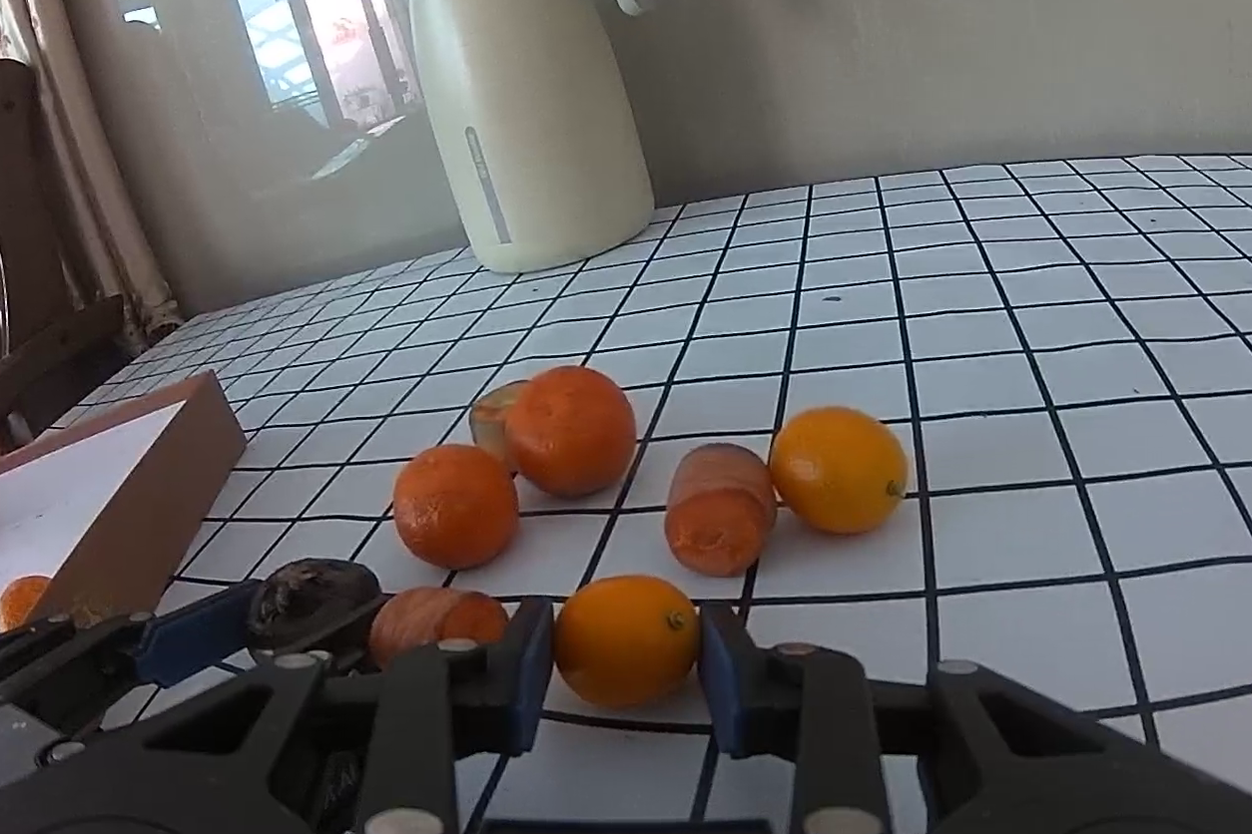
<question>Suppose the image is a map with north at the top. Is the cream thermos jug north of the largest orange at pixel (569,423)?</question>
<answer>yes</answer>
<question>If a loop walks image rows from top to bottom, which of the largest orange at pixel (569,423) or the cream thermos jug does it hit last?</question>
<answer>the largest orange</answer>
